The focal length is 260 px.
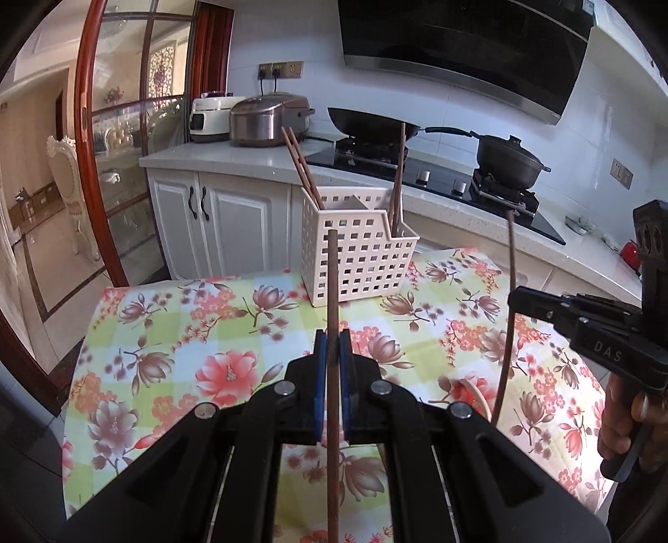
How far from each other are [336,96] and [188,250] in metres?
0.952

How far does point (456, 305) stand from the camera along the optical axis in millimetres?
390

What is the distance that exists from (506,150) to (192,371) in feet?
2.796

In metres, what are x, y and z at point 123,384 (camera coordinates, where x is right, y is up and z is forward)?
(-0.249, -0.130, 0.209)

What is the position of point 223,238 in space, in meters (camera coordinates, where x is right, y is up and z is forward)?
(-0.399, 0.132, 0.870)

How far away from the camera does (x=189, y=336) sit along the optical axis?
0.287 meters

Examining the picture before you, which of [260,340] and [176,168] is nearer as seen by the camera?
[260,340]

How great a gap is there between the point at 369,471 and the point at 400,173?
0.374 metres

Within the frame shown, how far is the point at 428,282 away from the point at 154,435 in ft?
1.521

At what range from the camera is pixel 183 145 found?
0.956 meters

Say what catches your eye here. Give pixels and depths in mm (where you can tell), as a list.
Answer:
- counter [251, 156]: 713 mm
- wok [367, 123]: 637 mm
- floral tablecloth [167, 334]: 281 mm
- glass door [121, 146]
- white perforated basket [359, 254]: 319 mm
- black pot [507, 161]: 557 mm

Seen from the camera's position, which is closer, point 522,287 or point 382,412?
point 382,412

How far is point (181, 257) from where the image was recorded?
1.053m

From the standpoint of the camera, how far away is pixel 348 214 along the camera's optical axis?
0.276m

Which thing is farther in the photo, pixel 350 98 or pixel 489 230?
pixel 350 98

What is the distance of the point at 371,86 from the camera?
877mm

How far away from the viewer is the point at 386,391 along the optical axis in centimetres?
7.3

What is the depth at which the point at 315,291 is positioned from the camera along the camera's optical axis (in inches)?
13.20
